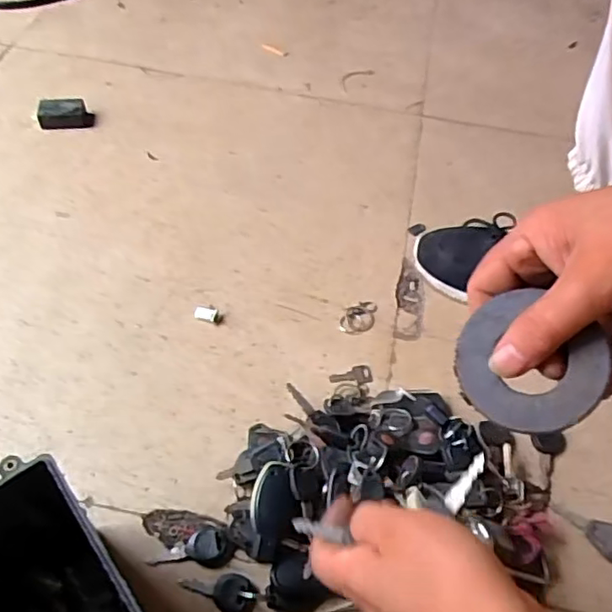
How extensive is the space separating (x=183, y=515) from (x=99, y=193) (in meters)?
0.388

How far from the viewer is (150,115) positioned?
798mm

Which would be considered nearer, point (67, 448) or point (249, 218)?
point (67, 448)

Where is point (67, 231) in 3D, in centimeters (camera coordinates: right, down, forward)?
(-26.1, -8.2, 65.9)

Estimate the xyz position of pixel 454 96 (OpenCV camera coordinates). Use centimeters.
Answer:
(21.5, -30.3, 87.0)

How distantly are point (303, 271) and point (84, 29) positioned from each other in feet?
1.835

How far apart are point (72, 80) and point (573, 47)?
2.502ft

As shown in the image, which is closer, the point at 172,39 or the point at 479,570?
the point at 479,570

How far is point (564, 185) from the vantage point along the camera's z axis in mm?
751

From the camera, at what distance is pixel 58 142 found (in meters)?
0.745

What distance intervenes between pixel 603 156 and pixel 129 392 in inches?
17.97

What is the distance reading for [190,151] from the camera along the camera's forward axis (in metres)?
0.755

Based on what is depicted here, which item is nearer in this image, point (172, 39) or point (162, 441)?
point (162, 441)

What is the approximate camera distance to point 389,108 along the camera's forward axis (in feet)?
2.750

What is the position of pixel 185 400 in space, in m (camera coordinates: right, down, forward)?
(-0.110, 0.086, 0.548)

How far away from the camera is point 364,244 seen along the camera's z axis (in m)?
0.683

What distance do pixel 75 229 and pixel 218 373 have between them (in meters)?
0.244

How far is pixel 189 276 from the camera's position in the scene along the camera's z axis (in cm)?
63.7

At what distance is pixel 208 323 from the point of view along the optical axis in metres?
0.599

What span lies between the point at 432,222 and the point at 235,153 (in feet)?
0.841

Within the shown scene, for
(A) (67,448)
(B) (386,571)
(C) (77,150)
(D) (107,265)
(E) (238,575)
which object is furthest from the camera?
(C) (77,150)

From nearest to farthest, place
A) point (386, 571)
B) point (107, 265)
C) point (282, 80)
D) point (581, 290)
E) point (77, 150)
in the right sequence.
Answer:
point (581, 290), point (386, 571), point (107, 265), point (77, 150), point (282, 80)

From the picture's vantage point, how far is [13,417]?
529 mm
